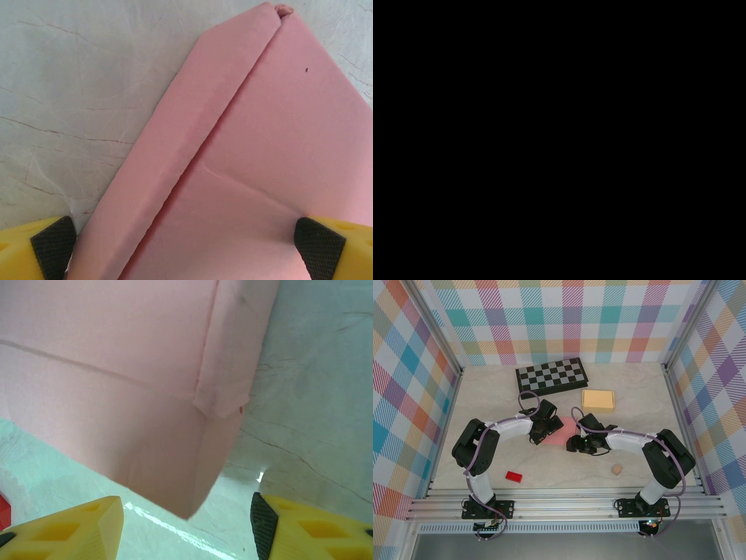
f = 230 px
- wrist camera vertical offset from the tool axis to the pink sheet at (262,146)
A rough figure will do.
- You need 4 cm up.
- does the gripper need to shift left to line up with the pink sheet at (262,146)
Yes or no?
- No
